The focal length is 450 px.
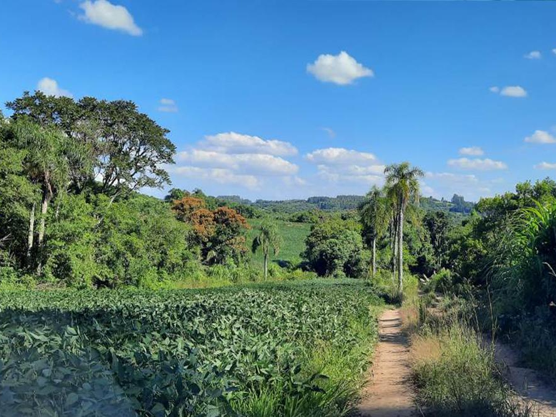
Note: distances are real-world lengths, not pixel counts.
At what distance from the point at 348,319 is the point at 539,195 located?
24.1 m

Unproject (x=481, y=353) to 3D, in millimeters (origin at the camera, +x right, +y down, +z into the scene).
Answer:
(2765, 1973, 6088)

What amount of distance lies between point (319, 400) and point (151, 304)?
4.37 metres

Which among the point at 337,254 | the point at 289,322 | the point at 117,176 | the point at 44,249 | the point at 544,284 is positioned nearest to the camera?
the point at 289,322

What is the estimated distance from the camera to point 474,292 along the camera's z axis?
609 inches

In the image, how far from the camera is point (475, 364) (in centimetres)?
587

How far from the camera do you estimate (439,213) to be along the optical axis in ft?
236

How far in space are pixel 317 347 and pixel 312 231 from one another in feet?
197

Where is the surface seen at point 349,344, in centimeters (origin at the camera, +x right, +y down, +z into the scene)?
(117, 223, 737)

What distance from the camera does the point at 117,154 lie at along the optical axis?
35.2 m

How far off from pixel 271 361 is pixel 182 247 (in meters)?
33.4

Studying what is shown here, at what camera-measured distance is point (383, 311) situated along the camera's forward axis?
24.4m

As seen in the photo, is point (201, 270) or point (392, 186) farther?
point (201, 270)

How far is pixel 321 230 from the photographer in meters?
63.9

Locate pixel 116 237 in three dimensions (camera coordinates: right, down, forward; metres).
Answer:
(-10.95, 1.96, 30.79)

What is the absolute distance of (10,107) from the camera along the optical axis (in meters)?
31.7

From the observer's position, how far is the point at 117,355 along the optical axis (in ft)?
10.4

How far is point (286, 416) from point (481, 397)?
2.16 meters

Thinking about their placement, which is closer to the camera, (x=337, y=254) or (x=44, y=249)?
(x=44, y=249)

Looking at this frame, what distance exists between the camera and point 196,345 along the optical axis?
13.0 ft

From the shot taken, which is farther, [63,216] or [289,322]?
[63,216]

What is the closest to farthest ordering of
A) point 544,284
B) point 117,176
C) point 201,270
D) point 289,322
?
point 289,322 < point 544,284 < point 117,176 < point 201,270

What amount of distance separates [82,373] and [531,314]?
319 inches
